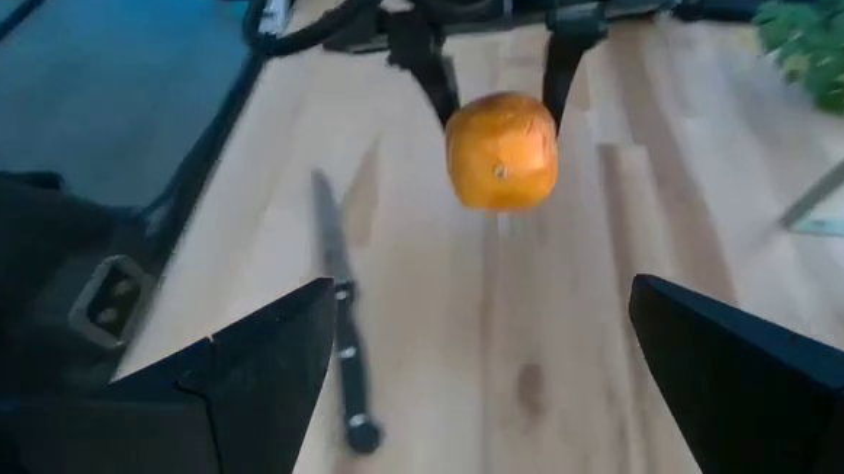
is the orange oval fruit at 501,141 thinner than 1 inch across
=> No.
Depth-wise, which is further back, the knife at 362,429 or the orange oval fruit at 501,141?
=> That's the knife.
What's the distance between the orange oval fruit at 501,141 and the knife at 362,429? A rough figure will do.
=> Straight line: 18 centimetres.
